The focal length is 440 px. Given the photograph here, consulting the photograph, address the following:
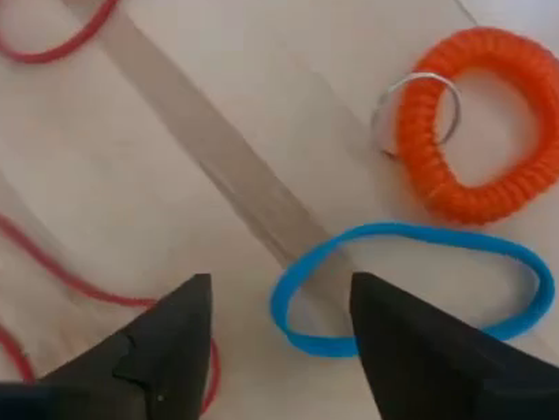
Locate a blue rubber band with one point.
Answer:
[406,285]

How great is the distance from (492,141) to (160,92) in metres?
0.097

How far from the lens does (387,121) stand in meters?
0.131

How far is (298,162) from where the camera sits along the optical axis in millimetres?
127

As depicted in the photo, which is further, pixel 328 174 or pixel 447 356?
pixel 328 174

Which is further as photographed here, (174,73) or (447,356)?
(174,73)

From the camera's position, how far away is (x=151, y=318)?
0.077 m

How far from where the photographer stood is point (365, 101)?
0.131 m

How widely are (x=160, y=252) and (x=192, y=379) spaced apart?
0.049m

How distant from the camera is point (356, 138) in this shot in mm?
130

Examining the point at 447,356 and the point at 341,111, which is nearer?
the point at 447,356

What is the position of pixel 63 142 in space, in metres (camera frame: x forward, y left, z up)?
(0.120, 0.061, 0.019)

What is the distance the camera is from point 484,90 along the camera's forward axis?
5.23 inches

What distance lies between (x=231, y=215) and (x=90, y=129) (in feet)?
0.153

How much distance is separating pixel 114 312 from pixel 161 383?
0.065 meters

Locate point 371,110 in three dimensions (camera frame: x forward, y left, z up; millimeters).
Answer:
(131, -26, 29)

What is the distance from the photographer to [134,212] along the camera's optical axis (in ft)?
0.398

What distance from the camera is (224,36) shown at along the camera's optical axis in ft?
0.418
